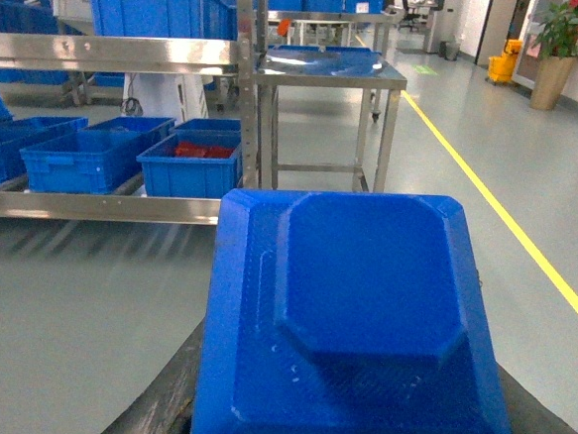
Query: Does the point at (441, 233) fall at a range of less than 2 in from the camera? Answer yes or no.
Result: No
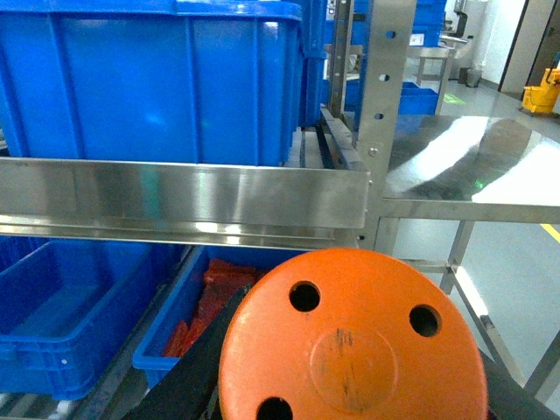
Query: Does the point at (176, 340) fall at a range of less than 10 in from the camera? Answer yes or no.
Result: No
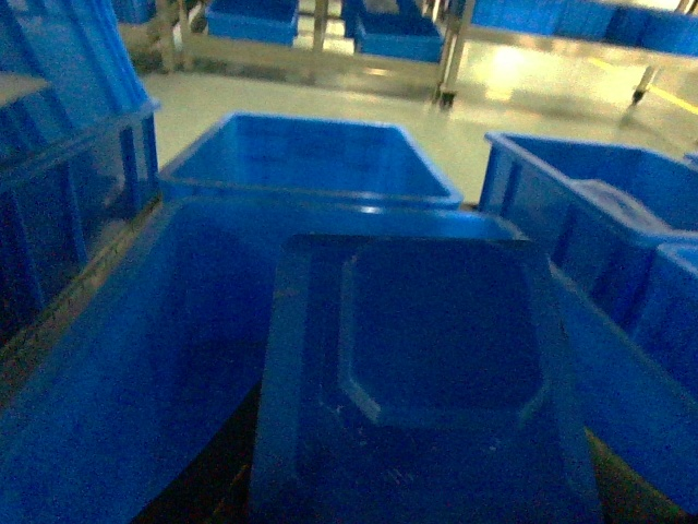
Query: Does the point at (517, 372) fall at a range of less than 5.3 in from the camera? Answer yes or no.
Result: Yes
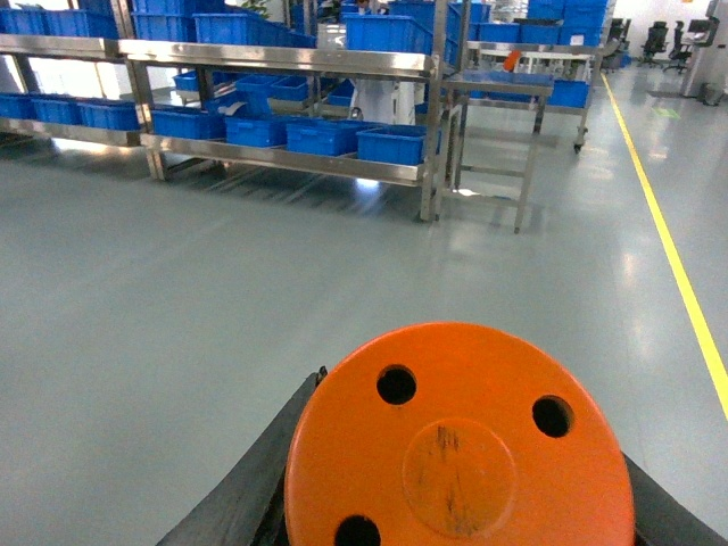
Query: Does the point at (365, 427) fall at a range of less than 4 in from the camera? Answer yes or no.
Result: Yes
